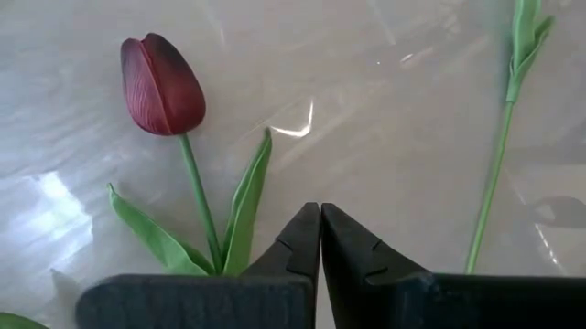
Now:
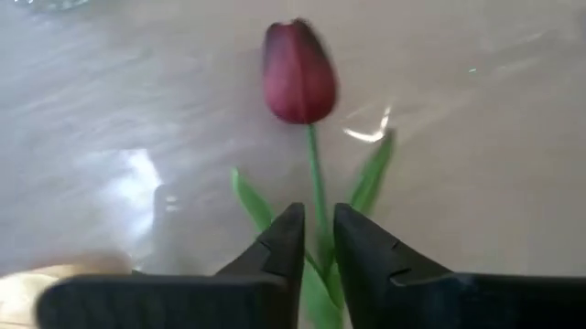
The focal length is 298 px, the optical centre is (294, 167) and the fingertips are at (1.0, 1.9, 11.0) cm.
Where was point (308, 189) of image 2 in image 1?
[191, 198]
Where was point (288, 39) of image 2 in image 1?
[143, 55]
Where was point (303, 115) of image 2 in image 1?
[168, 127]
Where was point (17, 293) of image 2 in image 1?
out of view
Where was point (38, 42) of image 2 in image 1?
out of view
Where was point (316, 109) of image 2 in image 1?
[182, 120]
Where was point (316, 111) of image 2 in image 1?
[182, 121]
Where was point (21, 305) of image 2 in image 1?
out of view
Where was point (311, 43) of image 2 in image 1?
[168, 56]
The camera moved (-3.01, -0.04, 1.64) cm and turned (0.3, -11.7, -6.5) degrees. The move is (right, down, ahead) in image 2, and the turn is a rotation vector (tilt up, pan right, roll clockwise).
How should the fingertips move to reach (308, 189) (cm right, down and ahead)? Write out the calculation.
Same point in image 1: (191, 198)
Lens distortion: small
Corrected for the turn = (191, 198) rotated by (-0.3, 11.7, 6.5) degrees = (253, 190)
Shift in x = 253 - 308 = -55 px
Pixels from centre = 253 - 294 = -41 px
Depth = (focal length · move right - pixels from centre · move ahead) / shift = (298 · (-3.01) - (-41) · 1.64) / (-55) = (-896.98 - (-67.24)) / (-55) = -829.74 / (-55) = 15.1 cm
Right of the camera = (x - centre x) · depth / focal length = (308 - 294) · 15.1 / 298 = 0.7 cm
Down from the camera = (y - centre y) · depth / focal length = (189 - 167) · 15.1 / 298 = 1.1 cm
Offset = (right, down, depth) - fingertips = (0.7, 1.1, 15.1) - (1.0, 1.9, 11.0) = (-0.3, -0.8, 4.1) cm
Between the fingers? no
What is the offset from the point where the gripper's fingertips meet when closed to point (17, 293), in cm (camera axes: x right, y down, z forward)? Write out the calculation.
Same point in image 1: out of view, so can't triangulate
Depth ≈ 12.4 cm
Right of the camera ≈ -11.7 cm
Down from the camera ≈ 5.4 cm
Offset = (right, down, depth) - fingertips = (-11.7, 5.4, 12.4) - (1.0, 1.9, 11.0) = (-12.7, 3.5, 1.4) cm
Between the fingers? no
